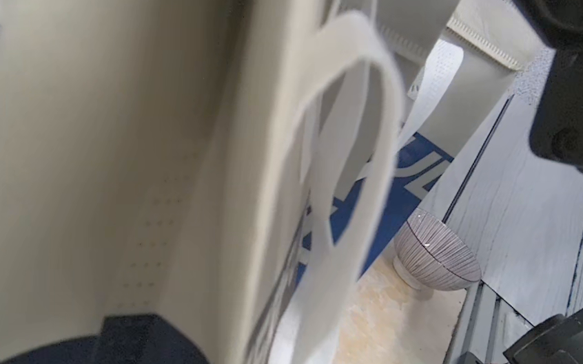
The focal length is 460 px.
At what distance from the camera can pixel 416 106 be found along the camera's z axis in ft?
0.988

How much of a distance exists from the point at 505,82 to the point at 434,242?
0.331m

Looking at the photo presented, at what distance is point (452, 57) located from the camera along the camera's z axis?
0.301 m

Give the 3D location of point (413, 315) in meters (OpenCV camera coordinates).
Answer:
(0.130, 0.142, 0.546)

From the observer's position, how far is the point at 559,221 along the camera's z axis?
700 mm

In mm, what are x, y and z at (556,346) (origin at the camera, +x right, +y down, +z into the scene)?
(197, 121, 396)

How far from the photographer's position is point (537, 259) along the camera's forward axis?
715mm

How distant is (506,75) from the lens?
0.308 meters

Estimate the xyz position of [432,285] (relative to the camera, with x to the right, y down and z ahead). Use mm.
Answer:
(158, 116, 580)

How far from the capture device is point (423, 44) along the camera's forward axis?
0.180 meters

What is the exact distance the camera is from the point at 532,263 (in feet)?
2.355

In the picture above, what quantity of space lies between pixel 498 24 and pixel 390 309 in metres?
0.310

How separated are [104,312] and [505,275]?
0.731 metres

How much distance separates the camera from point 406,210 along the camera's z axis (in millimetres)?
321

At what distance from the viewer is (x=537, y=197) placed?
70.5 centimetres
